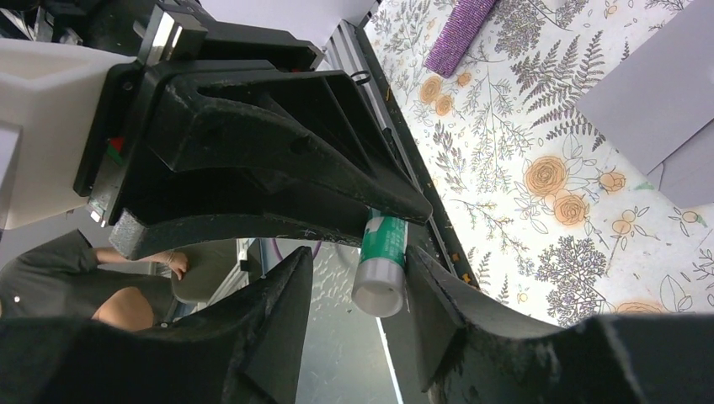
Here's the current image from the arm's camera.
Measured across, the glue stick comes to 1.8 centimeters.
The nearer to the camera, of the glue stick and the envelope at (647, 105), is the glue stick.
